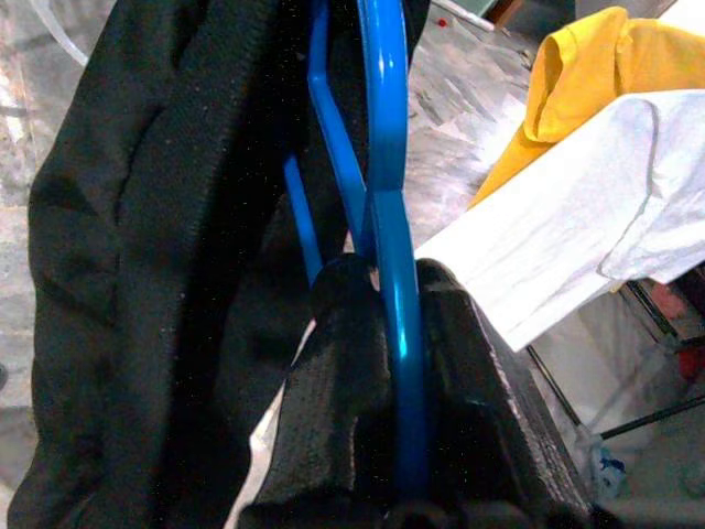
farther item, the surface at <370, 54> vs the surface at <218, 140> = The surface at <218, 140>
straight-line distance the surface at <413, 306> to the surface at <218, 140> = 6 centimetres
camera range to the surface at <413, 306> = 7 centimetres
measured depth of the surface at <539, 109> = 55 centimetres
